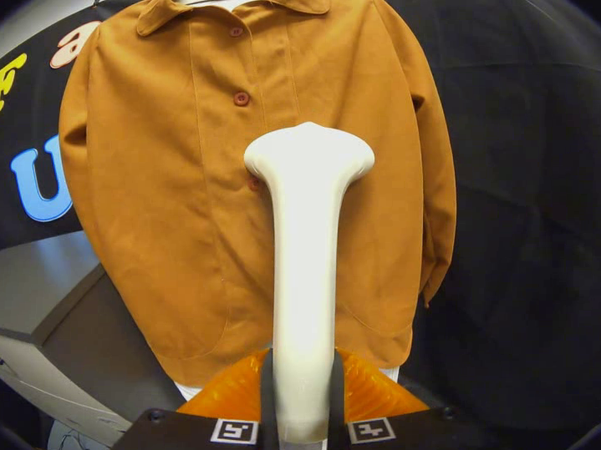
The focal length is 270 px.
The distance between the lens and the white plastic garment steamer at [305, 261] is 5.2 inches.
Measured in 3D, the distance from the tan suede-like button-front shirt at [165, 194] to the white plastic garment steamer at [305, 261] is 7.6 inches.
As the crow flies, the spot at pixel [248, 396] to the spot at pixel [537, 230] is 24.3 inches.
The spot at pixel [537, 230] is at a depth of 16.3 inches.
Depth comparison of the spot at pixel [217, 253] and the spot at pixel [248, 396]: the farther is the spot at pixel [217, 253].
